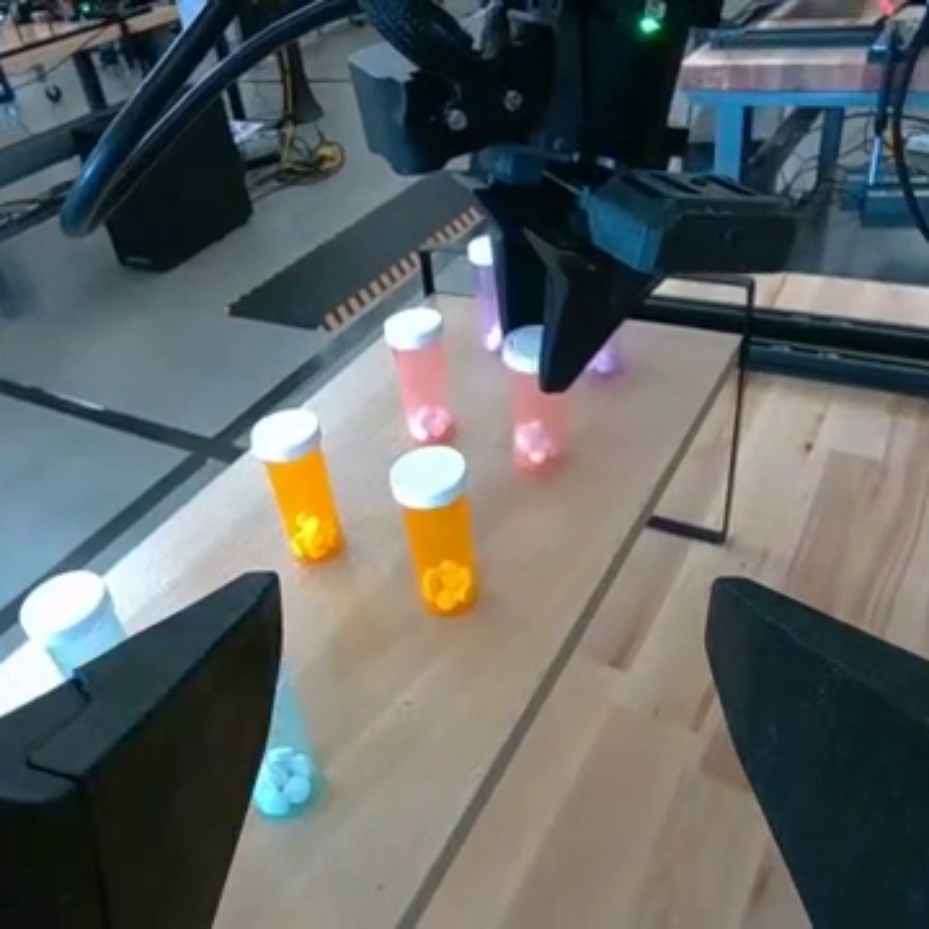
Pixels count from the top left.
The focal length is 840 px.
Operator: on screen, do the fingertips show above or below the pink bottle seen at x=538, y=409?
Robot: below
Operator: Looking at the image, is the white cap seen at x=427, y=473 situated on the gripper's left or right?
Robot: left
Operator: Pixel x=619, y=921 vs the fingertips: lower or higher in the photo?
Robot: lower
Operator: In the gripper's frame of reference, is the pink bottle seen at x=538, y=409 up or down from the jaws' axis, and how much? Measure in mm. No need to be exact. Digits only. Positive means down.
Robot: 45
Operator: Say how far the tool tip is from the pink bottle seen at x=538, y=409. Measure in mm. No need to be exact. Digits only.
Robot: 266
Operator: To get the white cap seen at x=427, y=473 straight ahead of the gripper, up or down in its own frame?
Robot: down
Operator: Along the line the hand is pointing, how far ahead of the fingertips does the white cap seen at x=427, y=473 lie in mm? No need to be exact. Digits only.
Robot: 171
